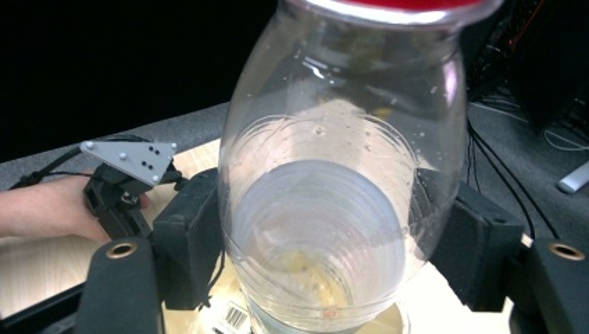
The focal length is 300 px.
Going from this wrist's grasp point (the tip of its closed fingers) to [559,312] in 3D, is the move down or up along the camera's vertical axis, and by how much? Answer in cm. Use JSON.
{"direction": "down", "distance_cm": 1.7}

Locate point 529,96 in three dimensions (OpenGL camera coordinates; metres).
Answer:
(1.216, 0.360, -1.543)

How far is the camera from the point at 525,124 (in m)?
1.63

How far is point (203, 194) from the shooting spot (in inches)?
3.11

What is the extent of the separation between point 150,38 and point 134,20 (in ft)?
0.25

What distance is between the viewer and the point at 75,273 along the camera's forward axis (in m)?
0.34

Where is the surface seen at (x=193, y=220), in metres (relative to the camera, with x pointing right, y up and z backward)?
(-0.023, -0.012, -0.068)

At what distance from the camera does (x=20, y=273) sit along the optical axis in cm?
33.8

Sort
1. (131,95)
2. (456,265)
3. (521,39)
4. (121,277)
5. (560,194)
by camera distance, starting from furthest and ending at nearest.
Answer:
(521,39)
(560,194)
(131,95)
(456,265)
(121,277)

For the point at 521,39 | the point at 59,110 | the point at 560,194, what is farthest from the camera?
the point at 521,39

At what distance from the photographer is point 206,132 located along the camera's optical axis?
1.26 m

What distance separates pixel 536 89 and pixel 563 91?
6.46 inches

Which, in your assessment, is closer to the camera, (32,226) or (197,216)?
(197,216)

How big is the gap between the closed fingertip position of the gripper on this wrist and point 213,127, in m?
1.24

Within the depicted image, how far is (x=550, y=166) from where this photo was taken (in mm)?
1422

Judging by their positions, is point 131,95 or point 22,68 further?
point 131,95

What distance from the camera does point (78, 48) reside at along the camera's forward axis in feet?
3.09

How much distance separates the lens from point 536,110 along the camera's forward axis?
58.71 inches

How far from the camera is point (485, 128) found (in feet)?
5.20

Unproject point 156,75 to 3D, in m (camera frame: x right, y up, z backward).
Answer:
(-0.523, 0.344, -1.142)

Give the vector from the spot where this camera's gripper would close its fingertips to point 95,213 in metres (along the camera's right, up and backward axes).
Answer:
(-0.214, -0.042, -0.197)

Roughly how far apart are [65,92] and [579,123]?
8.067 ft

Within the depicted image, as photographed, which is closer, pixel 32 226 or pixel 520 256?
pixel 520 256

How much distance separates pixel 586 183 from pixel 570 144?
1.026 feet

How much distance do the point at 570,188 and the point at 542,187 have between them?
0.317 feet

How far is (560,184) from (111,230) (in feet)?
5.53

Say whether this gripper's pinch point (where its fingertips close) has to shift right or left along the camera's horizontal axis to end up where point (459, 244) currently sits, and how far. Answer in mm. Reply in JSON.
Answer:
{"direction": "right", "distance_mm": 34}
